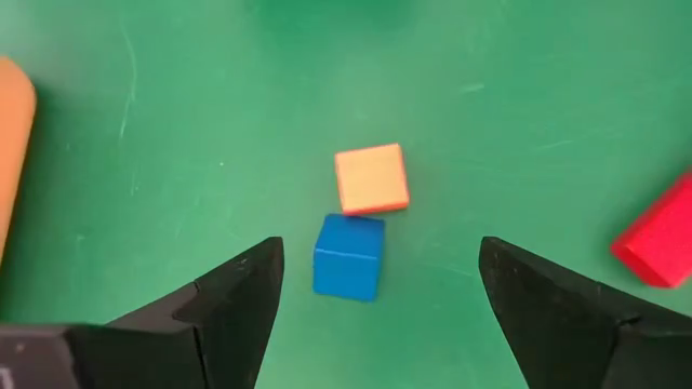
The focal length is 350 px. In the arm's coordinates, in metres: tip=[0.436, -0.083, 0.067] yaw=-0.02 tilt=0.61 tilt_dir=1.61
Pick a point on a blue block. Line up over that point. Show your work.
Blue block: at (349, 246)
Where the gripper would land: (377, 268)
Offset right in the image ≈ -0.012 m
Offset up in the image ≈ 0.010 m
Image right, in the arm's axes = (cos(yaw), sin(yaw)) = (cos(-0.02), sin(-0.02)) = (1.000, -0.020)
Image up, in the arm's axes = (-sin(yaw), cos(yaw)) = (0.020, 1.000)
Move = offset right × image right + offset up × image up = -0.012 × (1.000, -0.020) + 0.010 × (0.020, 1.000) = (-0.012, 0.010) m
Target = tip + move = (0.436, -0.083) + (-0.012, 0.010) = (0.424, -0.073) m
Distance to move = √((-0.012)² + 0.010²) = 0.016 m
Lined up already (within 0.02 m)? 0.016 < 0.02, so yes
